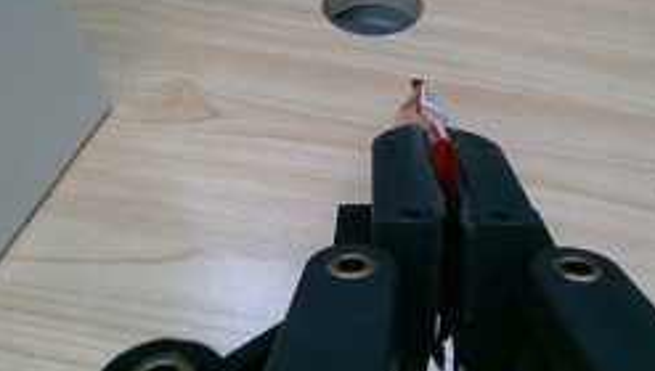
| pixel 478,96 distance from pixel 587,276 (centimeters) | 17.7 |
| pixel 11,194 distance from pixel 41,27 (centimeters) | 5.5 |
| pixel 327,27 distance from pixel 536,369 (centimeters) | 22.2 |
